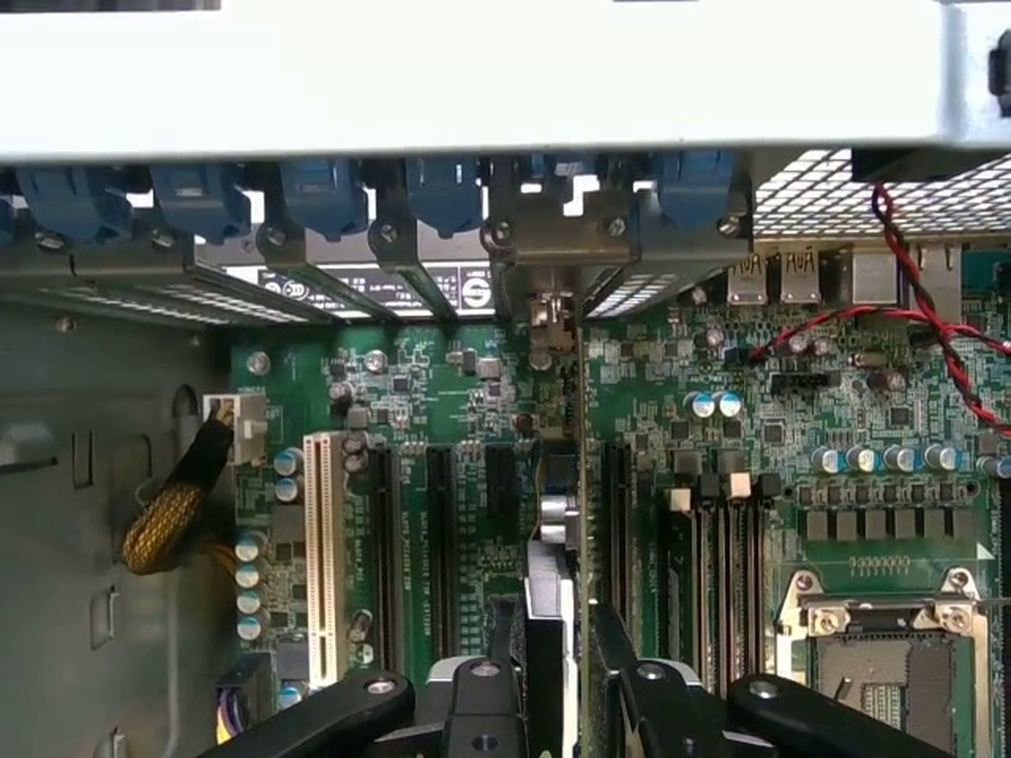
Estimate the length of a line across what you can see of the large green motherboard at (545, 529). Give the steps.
True size: about 27.2 cm
Endpoints: (241, 528), (999, 532)
Size in the image = sqrt((999 - 241)^2 + (532 - 528)^2) = 758 px
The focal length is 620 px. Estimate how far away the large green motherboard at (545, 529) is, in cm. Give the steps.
Distance = focal length * true size / size in the image = 620 * 27.2 / 758 = 22.2 cm
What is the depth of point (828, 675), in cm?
22.0
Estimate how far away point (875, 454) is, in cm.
21.6
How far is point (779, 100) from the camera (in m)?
0.070
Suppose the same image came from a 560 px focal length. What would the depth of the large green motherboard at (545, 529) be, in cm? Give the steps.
Distance = focal length * true size / size in the image = 560 * 27.2 / 758 = 20.1 cm
